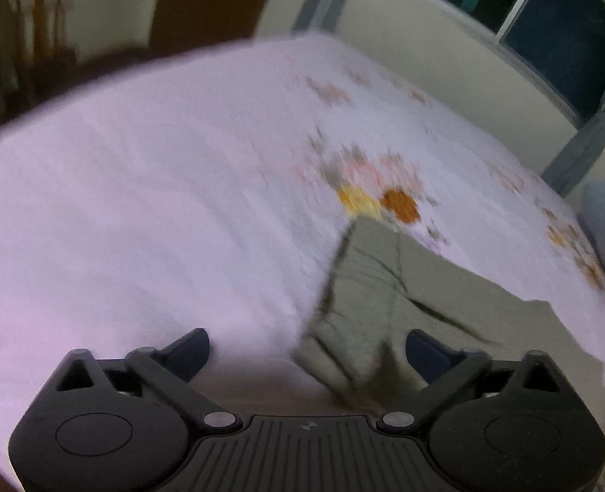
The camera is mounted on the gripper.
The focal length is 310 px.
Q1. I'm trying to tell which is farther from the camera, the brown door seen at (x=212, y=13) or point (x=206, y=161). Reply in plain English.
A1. The brown door seen at (x=212, y=13), I'd say.

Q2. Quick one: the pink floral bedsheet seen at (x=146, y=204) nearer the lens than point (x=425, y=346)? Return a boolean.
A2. false

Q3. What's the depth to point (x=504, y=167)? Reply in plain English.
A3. It's 0.778 m away.

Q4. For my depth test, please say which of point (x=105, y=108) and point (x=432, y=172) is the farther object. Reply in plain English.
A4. The more distant is point (x=432, y=172).

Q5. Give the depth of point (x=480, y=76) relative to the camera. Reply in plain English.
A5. Roughly 1.286 m from the viewpoint.

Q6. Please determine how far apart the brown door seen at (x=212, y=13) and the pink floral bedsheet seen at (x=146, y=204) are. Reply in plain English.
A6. ~1.929 m

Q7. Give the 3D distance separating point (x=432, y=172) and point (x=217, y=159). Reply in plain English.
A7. Estimated: 0.372 m.

